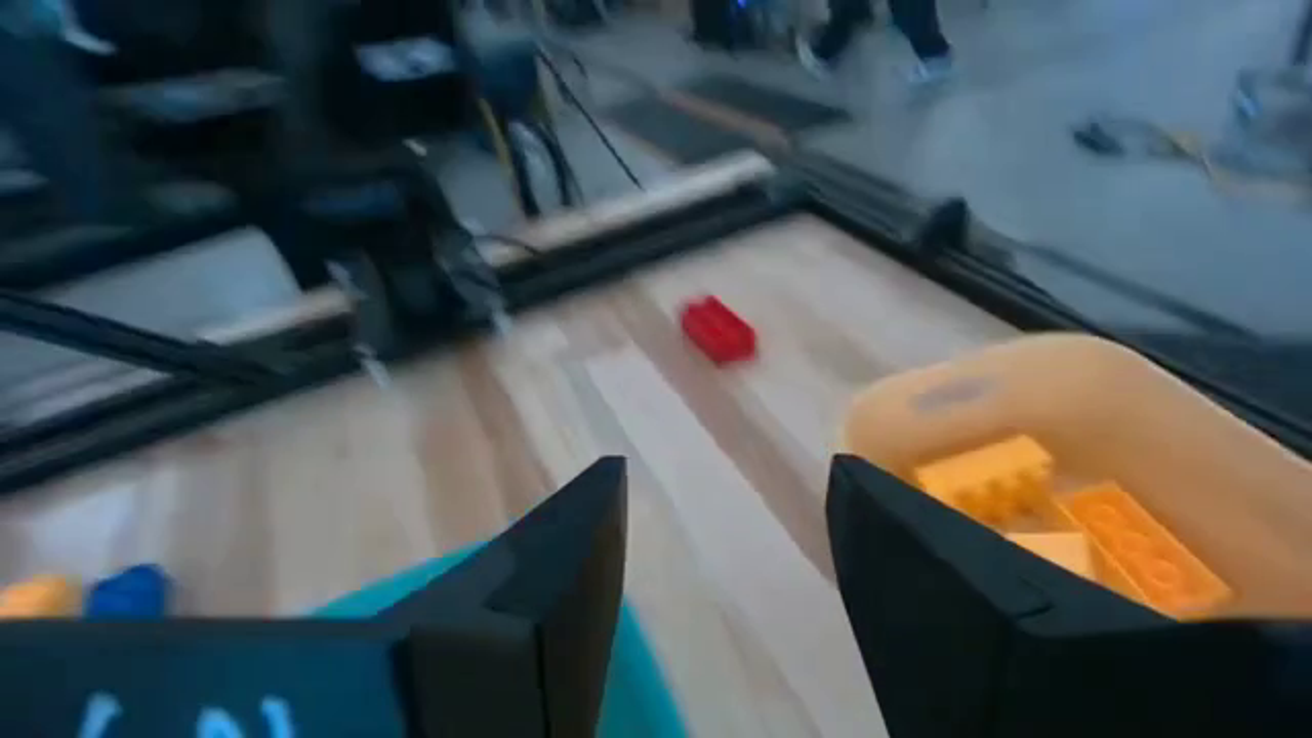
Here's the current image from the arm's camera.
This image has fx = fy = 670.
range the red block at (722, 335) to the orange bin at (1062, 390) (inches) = 8
